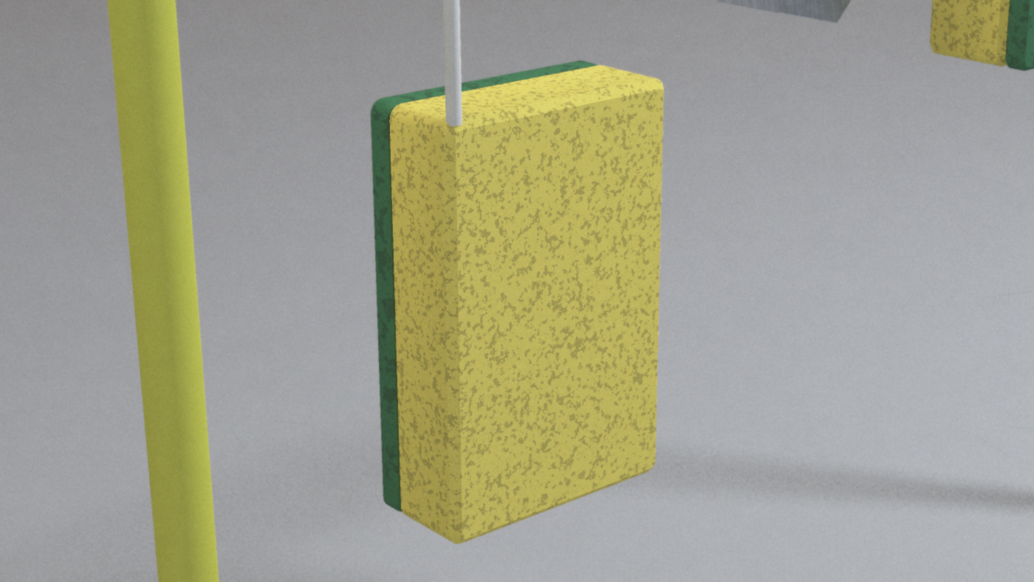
Input: Not the pixel distance, the real one: how far is pixel <84, 185> from the sponge at pixel <517, 292>? Roughly is fine.
Output: Somewhere around 0.88 m.
Input: Distance from camera to pixel <781, 318> minus distance to the sponge at pixel <517, 292>: what is it? Roughly is fine.
Output: Pixel <781, 318> is 0.58 m farther back.
Input: What is the distance between pixel <639, 230> and pixel <452, 498>, measured point to point? Roughly is fine.
Output: It's about 0.07 m.
Input: Range to pixel <639, 230>? Roughly is fine.
Output: Roughly 0.42 m from the viewpoint.
